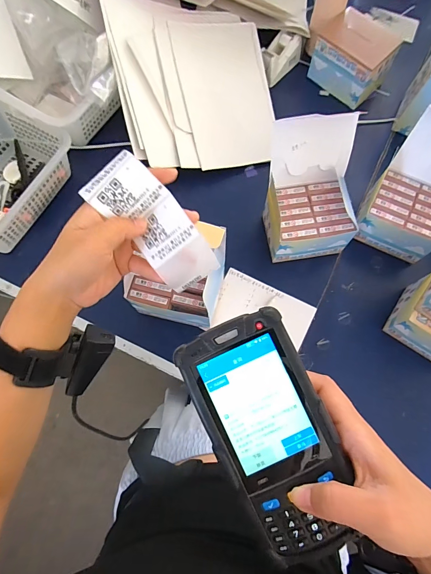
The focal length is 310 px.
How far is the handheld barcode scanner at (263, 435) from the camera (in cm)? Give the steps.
Edge pixels: (217, 326), (328, 555)
True size ~ 15.6 cm
Apparent size = sqrt((328 - 217)**2 + (555 - 326)**2) = 254 px
Depth = focal length * true size / apparent size = 310 * 15.6 / 254 = 19.0 cm
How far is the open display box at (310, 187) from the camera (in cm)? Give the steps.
Edge pixels: (311, 115), (309, 258)
True size ~ 24.2 cm
Apparent size = sqrt((311 - 309)**2 + (258 - 115)**2) = 143 px
Depth = focal length * true size / apparent size = 310 * 24.2 / 143 = 52.5 cm
